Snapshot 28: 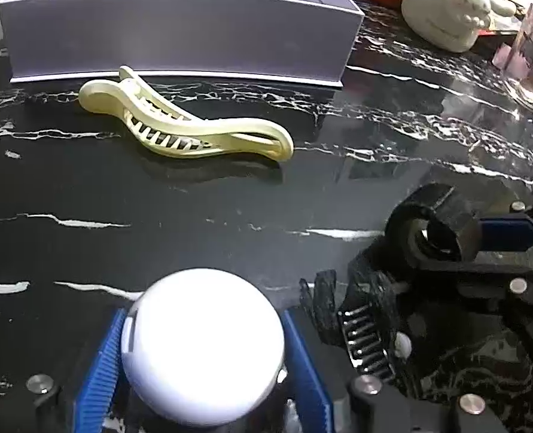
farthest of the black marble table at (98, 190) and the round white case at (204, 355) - the black marble table
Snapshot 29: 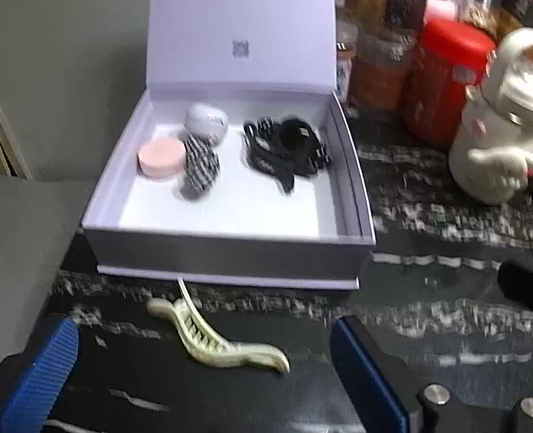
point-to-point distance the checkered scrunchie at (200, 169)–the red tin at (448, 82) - 30.5 centimeters
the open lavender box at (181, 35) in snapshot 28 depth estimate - 19.1 centimeters
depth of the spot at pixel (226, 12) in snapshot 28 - 18.5 centimeters
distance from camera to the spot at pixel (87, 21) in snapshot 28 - 16.7 centimeters
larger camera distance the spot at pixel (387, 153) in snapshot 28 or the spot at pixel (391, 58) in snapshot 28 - the spot at pixel (391, 58) in snapshot 28
